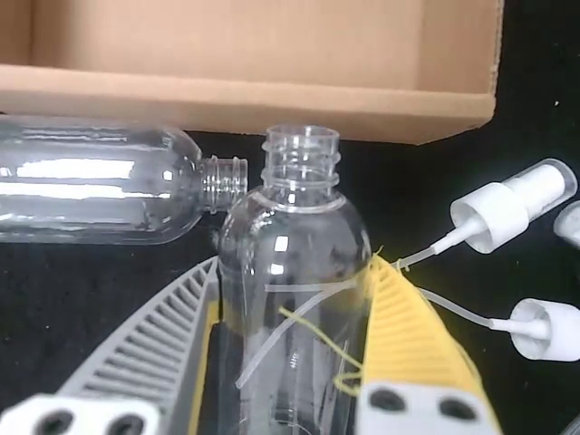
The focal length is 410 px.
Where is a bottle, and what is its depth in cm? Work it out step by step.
Position in the image: (294, 239)
Edges: (221, 280), (363, 281)
Size in the image = sqrt((363 - 221)^2 + (281 - 280)^2) = 142 px
Actual size ≈ 3.9 cm
Distance = focal length * actual size / size in the image = 410 * 3.9 / 142 = 11.3 cm
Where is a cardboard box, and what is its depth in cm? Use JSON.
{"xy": [375, 70], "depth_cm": 17.1}
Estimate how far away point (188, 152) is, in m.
0.146
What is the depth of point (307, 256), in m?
0.104
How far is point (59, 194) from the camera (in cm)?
14.4
